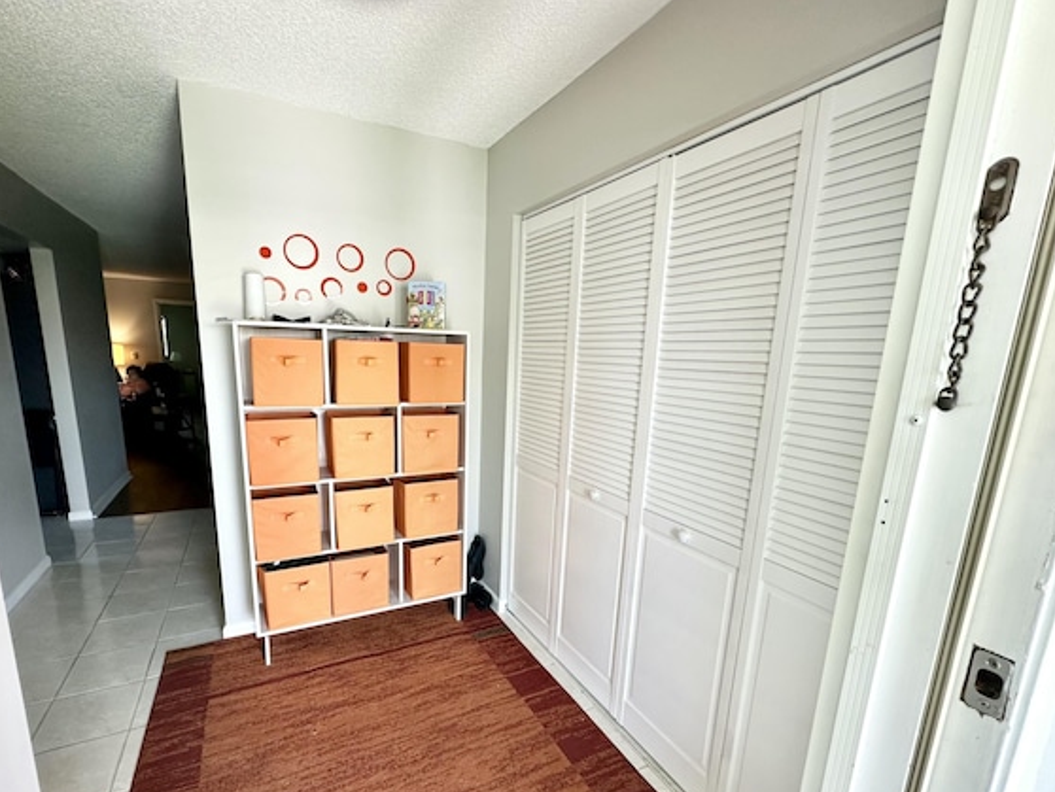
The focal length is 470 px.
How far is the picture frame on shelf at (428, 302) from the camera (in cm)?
233.6
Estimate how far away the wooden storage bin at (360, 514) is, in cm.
224.8
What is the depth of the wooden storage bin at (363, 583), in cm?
228.3
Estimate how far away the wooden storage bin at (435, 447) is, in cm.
232.8
